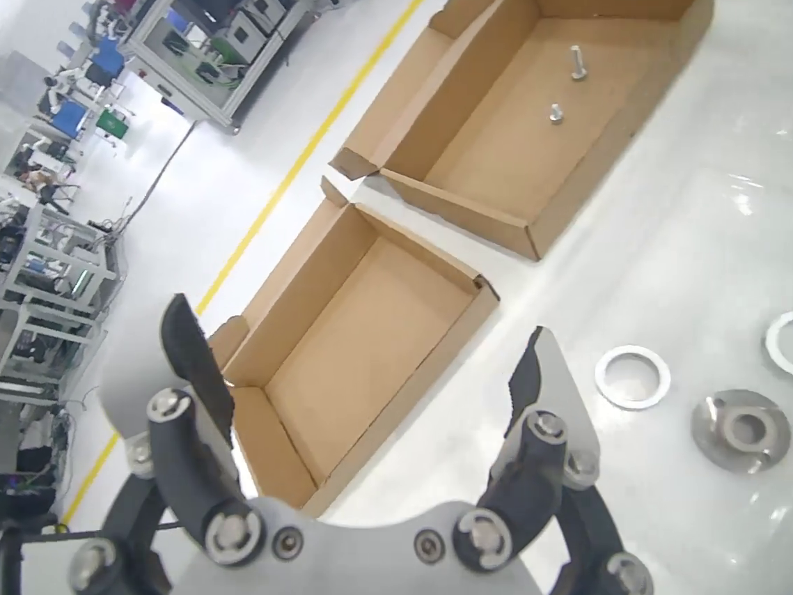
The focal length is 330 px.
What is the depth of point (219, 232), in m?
2.40
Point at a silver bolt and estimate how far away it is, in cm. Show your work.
Pixel: (580, 70)
Endpoints: (578, 46), (579, 80)
Span in pixels = √((579 - 578)² + (80 - 46)²) = 34 px
Physical span ≈ 3.5 cm
Depth = focal length · physical span / span in pixels = 330 · 3.5 / 34 = 34.0 cm
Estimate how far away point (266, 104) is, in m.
2.64
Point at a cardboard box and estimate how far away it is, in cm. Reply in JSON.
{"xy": [364, 313], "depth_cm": 44.1}
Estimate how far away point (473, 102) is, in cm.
43.9
